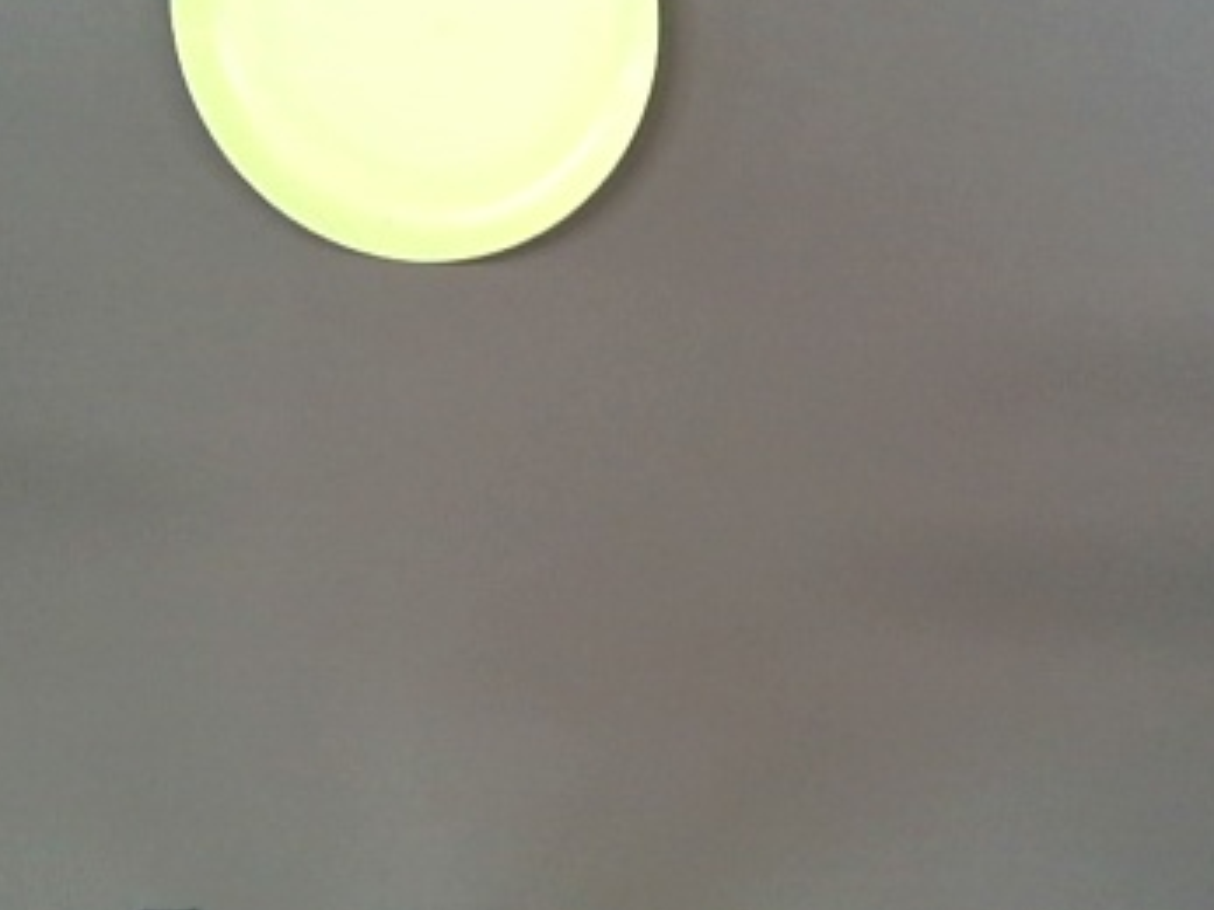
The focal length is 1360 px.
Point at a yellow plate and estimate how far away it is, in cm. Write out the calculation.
Location: (414, 1)
Endpoints: (173, 7), (655, 7)
Apparent size = 655 - 173 = 482 px
Physical size ≈ 18.4 cm
Depth = focal length × physical size / apparent size = 1360 × 18.4 / 482 = 51.9 cm
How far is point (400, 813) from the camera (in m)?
0.657
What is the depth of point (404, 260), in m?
0.550
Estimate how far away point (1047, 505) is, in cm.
60.8
